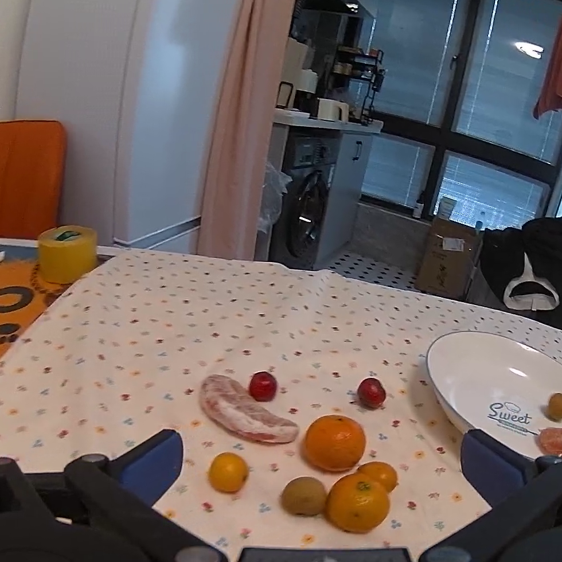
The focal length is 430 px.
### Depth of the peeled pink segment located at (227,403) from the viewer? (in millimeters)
311

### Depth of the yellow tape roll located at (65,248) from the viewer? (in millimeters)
440

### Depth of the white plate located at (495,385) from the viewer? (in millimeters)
434

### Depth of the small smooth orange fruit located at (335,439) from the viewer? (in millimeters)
291

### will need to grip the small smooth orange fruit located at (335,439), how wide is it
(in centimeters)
4.4

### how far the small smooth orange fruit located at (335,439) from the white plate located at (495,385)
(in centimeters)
22.9

